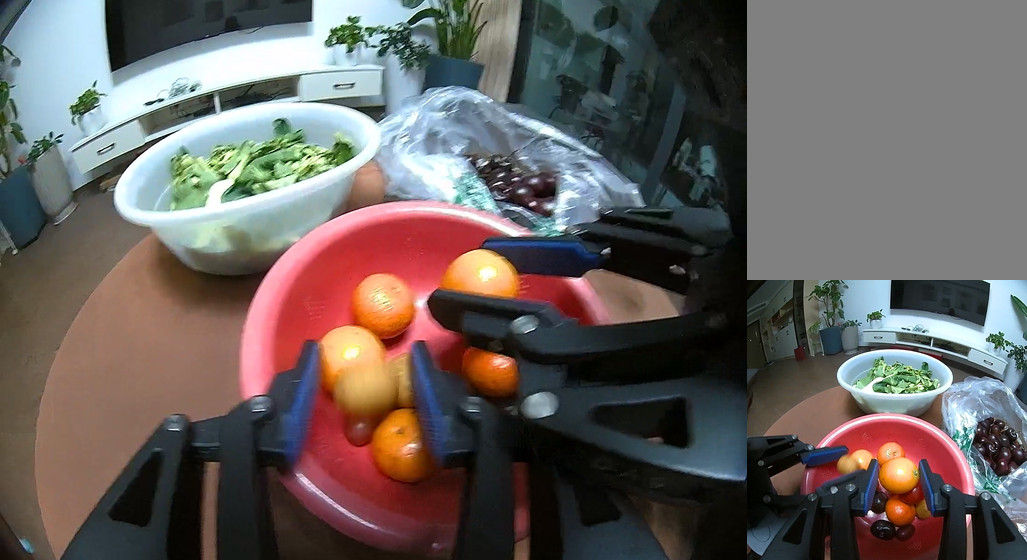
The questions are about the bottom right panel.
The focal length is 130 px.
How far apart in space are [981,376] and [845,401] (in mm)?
1915

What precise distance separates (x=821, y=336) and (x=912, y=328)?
156.4 cm

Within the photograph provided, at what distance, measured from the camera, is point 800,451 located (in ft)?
0.385

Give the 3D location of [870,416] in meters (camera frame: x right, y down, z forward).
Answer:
(-0.023, -0.005, 0.187)

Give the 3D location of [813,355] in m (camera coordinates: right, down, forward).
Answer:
(-1.594, -1.398, 2.250)

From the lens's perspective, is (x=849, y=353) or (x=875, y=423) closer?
(x=875, y=423)

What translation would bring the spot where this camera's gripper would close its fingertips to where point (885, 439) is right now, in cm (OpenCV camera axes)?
(-1.5, -1.7, 6.9)

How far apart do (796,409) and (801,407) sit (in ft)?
0.049

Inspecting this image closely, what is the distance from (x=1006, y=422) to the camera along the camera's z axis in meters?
0.180

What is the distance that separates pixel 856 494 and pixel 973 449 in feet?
0.494

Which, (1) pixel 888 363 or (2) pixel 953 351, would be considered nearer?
(1) pixel 888 363

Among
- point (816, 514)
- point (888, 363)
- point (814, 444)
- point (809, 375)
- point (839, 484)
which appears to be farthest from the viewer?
point (809, 375)

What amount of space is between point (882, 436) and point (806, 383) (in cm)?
167.3

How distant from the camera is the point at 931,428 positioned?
169mm

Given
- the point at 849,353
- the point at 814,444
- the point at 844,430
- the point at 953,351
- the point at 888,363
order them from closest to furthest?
the point at 844,430 → the point at 814,444 → the point at 888,363 → the point at 953,351 → the point at 849,353

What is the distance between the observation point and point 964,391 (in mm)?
185

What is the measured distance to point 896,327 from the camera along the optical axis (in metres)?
1.664

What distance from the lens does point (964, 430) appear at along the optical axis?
154 mm

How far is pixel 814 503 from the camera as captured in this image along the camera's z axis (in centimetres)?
5.7

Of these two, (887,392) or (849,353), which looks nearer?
(887,392)

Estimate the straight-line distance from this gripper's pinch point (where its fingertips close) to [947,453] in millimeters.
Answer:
66

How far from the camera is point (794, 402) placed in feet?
3.774

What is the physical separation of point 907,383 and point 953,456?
0.536ft

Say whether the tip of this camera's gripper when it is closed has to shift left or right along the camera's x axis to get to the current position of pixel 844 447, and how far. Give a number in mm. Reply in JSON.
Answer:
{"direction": "left", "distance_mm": 65}

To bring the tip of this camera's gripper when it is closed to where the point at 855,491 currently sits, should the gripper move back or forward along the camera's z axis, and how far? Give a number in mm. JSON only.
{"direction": "back", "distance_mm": 53}

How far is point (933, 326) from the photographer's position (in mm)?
1459

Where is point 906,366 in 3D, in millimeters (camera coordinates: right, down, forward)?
(47, -138, 318)
